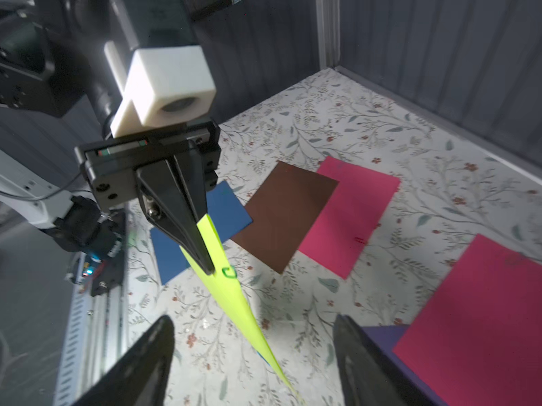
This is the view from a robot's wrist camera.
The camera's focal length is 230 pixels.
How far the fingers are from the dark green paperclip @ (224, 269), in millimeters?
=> About 52 millimeters
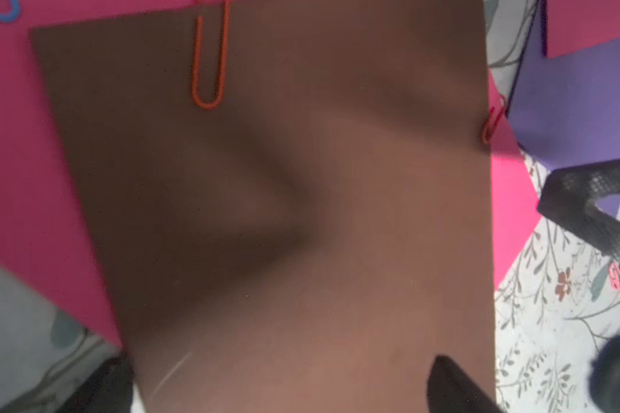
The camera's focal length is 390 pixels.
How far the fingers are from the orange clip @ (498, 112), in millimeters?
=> About 134 millimeters
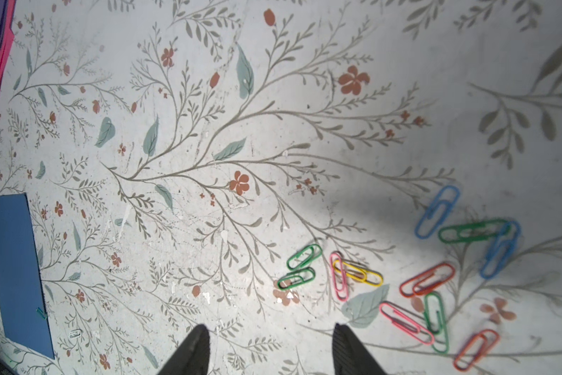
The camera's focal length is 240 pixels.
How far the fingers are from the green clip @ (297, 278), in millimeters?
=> About 62 millimeters
